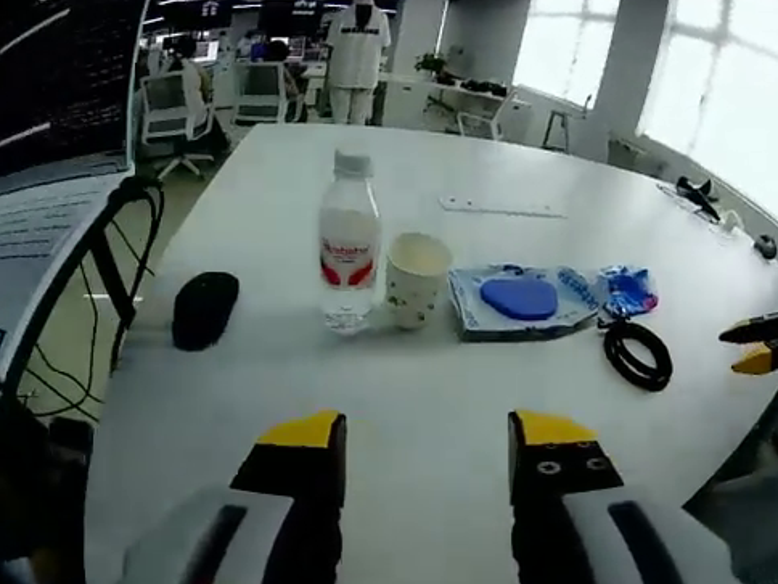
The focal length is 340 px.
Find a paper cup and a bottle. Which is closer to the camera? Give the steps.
Paper cup: pixel (420, 259), depth ≈ 33.3 cm
Bottle: pixel (348, 221), depth ≈ 25.8 cm
Depths: 25.8 < 33.3
Answer: bottle
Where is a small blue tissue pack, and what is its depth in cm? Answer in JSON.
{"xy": [508, 301], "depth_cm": 39.6}
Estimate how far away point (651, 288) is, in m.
0.48
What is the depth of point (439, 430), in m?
0.26
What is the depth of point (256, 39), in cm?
241.6
